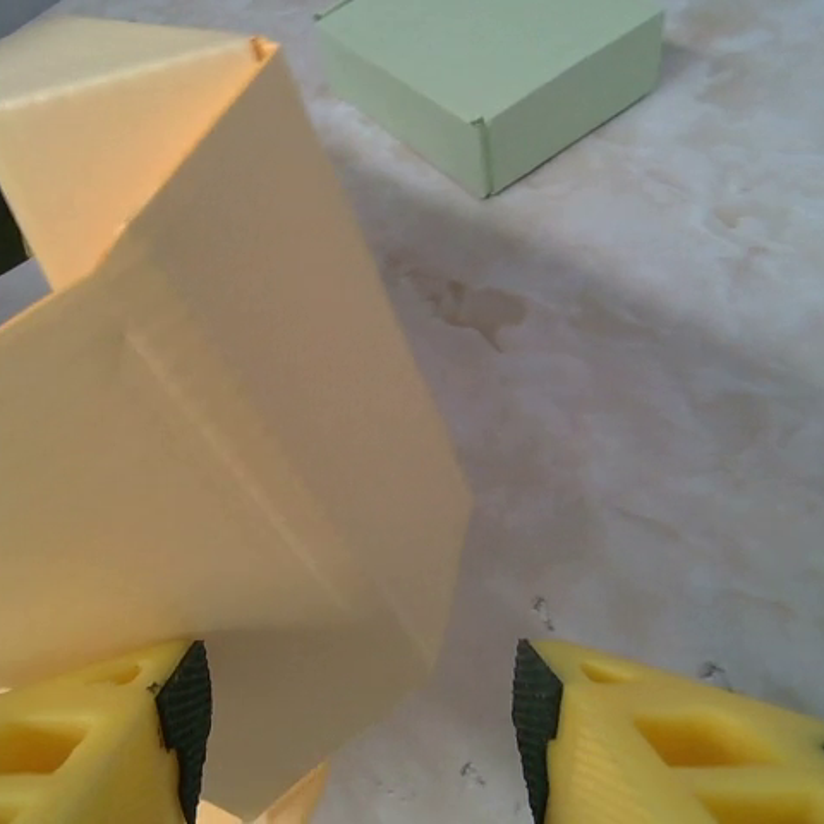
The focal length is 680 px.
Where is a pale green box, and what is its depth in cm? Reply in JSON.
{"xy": [486, 84], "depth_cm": 30.0}
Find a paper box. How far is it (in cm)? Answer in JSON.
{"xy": [196, 447], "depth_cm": 7.6}
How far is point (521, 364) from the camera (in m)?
0.269
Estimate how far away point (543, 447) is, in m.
0.249
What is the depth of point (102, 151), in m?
0.109
